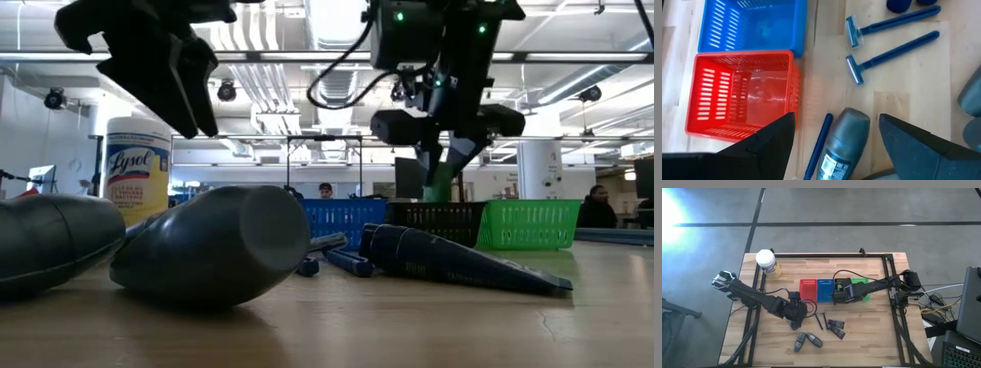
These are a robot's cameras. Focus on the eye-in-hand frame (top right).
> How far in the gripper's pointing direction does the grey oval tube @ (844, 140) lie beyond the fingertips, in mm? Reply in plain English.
Measured along the approach axis, the fingertips are short of the grey oval tube @ (844, 140) by 50 mm.
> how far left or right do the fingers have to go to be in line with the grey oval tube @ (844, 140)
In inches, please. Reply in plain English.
I need to move sideways to line up with the grey oval tube @ (844, 140), and the move is 0.5 in to the right.
